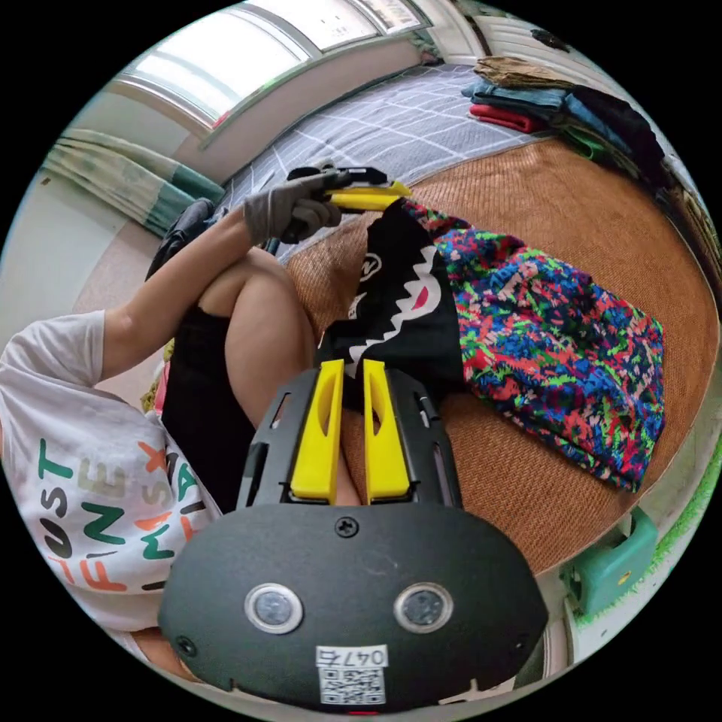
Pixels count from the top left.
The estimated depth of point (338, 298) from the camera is 39.0 centimeters.
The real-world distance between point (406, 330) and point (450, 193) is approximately 35.3 centimeters.
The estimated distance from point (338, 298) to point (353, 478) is 32.1 centimeters.
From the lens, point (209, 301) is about 26.8 centimeters away.
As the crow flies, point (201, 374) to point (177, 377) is 4.4 centimeters.
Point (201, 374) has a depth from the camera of 26.7 centimeters.
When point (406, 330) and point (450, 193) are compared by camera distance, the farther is point (450, 193).
